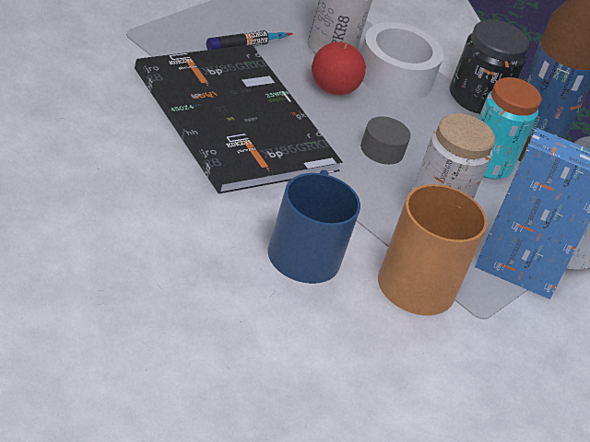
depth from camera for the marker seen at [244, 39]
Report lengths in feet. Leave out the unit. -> 5.4
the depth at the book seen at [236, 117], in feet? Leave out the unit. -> 5.0
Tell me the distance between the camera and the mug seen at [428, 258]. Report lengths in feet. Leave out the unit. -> 4.3
